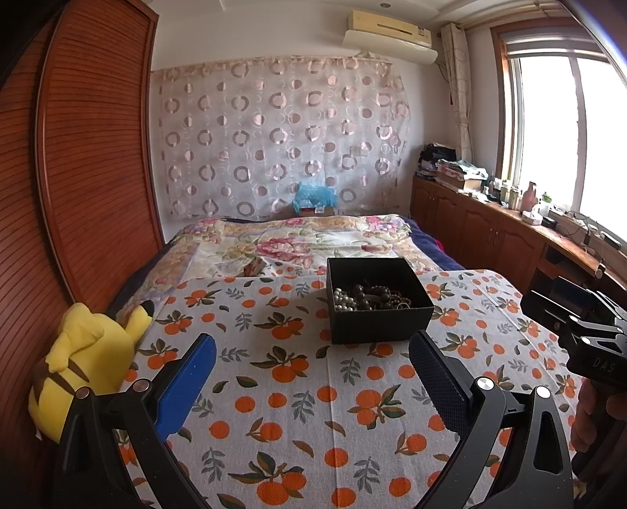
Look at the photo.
**Distance from camera to the floral quilt near (298, 245): does it exceed 0.75 meters? Answer in JSON.**
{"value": true}

**From the camera, how far is the black open box near (378, 319), in m? Answer in JSON.**
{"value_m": 0.27}

**please estimate depth for the orange-print cloth near (298, 392)
Measure in m. Answer in JSON.**
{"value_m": 0.23}

**Give me the depth of point (463, 157). Measure in m. Answer in JSON.**
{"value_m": 1.69}

**How far does point (381, 468) lie from the point of view of this shot, in m? Answer in JSON.**
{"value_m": 0.15}

**What distance is point (428, 138) from the camera at, in m? Answer in JSON.**
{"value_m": 1.95}

